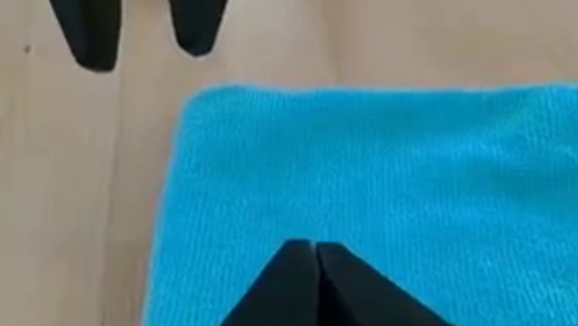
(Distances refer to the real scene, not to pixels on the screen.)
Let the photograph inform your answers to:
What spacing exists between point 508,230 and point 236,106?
0.110 meters

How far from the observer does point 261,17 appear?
12.57 inches

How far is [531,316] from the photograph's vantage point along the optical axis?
204 mm

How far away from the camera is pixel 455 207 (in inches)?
9.13

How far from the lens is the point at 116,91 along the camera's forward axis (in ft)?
0.932

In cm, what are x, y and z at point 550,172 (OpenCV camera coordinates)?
(9.1, 0.3, 24.0)

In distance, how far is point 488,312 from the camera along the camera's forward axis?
0.673 ft

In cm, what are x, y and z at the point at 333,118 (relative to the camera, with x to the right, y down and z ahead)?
(1.7, -1.7, 25.9)

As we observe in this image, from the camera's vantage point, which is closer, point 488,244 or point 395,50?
point 488,244

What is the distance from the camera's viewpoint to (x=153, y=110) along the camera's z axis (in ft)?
0.906

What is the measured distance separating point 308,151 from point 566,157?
0.299ft

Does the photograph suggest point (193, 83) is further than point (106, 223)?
Yes

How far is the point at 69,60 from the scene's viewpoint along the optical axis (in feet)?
0.977

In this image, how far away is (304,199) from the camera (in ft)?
0.772

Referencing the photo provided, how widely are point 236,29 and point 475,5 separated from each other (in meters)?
0.116

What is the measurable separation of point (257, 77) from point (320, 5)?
0.060 m

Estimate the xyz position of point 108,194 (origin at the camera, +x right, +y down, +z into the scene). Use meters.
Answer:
(-0.067, 0.012, 0.246)

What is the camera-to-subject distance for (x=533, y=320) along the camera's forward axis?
0.203 m

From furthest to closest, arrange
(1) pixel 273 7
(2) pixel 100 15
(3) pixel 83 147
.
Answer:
(1) pixel 273 7, (3) pixel 83 147, (2) pixel 100 15

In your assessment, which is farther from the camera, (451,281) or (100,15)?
(451,281)

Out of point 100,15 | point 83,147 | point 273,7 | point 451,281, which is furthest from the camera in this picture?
point 273,7

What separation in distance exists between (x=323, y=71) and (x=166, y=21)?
0.267 feet

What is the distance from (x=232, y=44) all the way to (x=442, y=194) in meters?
0.124
